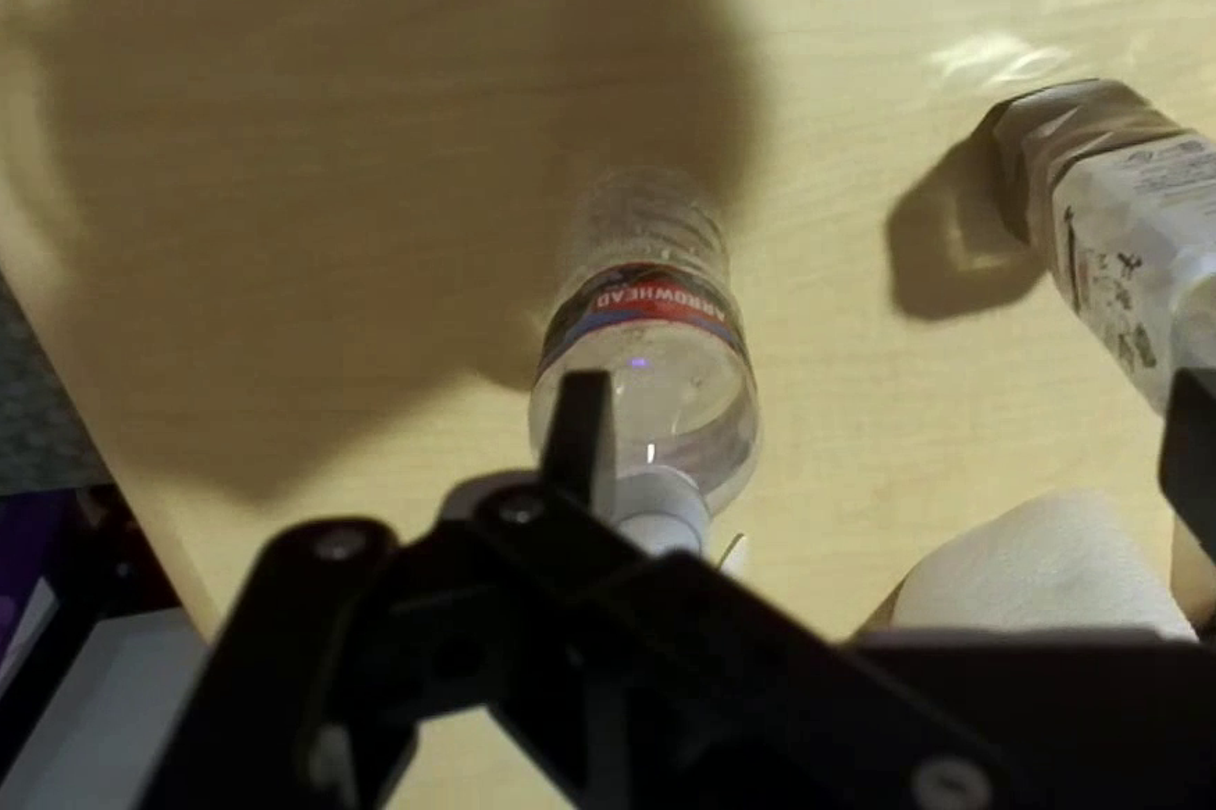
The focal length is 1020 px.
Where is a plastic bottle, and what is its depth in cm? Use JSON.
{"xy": [646, 321], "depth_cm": 28.0}
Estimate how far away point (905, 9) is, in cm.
38.4
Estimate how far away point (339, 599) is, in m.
0.098
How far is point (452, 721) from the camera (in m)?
0.538
